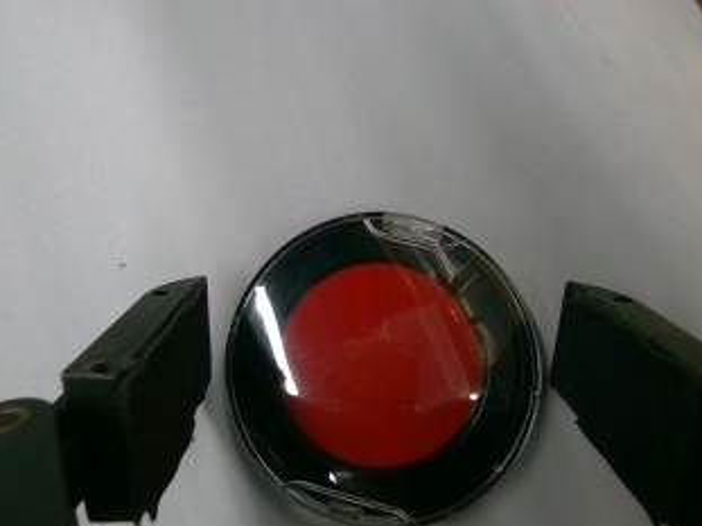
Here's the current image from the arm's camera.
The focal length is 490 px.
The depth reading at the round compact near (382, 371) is 9.8 cm.
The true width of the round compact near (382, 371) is 6.2 cm.
